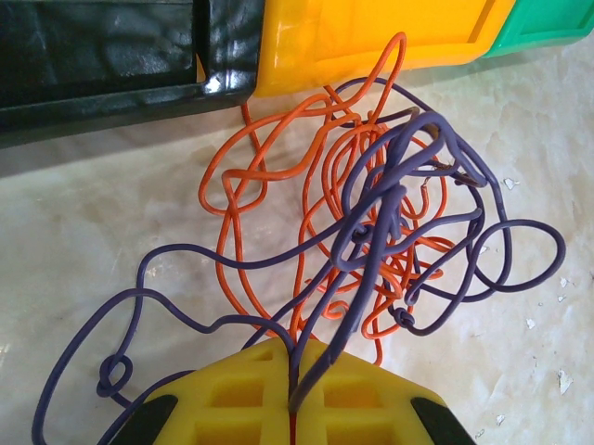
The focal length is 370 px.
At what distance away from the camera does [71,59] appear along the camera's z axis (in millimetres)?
68

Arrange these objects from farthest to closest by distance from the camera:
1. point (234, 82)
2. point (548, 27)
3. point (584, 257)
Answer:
point (584, 257), point (548, 27), point (234, 82)

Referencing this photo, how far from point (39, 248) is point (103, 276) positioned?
0.017 metres

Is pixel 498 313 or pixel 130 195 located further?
pixel 498 313

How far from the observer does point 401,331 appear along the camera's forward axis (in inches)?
5.82

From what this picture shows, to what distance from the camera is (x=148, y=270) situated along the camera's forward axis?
0.104m

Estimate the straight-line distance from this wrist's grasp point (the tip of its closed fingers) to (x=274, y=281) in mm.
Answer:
34

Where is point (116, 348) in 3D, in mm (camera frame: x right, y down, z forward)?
(-47, 33, 97)

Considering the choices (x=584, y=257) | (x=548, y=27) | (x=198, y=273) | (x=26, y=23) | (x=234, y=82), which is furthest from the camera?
(x=584, y=257)

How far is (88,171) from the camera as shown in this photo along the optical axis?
0.100 meters

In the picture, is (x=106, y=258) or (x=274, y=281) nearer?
(x=106, y=258)

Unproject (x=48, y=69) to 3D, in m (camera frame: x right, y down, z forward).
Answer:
(-0.044, -0.029, 0.066)

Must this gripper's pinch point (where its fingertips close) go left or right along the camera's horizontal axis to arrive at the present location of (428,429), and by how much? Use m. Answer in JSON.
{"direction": "right", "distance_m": 0.020}

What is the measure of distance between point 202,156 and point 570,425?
0.238 metres

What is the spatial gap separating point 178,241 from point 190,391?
5.3 cm

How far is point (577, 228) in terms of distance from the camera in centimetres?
24.0

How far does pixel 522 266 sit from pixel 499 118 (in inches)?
3.43

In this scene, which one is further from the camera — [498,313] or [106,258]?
[498,313]

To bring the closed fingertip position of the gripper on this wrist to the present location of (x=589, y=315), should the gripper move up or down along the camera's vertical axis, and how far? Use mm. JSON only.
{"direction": "down", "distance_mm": 23}

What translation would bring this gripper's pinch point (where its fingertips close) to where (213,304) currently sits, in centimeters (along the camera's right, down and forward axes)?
(-2.5, -1.0, 1.8)

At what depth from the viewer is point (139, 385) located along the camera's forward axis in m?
0.098

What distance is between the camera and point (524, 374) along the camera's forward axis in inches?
7.30

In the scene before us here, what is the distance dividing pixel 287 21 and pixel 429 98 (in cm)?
12.0

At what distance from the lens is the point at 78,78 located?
7.0 cm

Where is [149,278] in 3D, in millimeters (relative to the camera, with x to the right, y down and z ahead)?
(-40, 15, 104)

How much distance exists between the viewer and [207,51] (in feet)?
0.261

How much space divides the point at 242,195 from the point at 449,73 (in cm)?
14.4
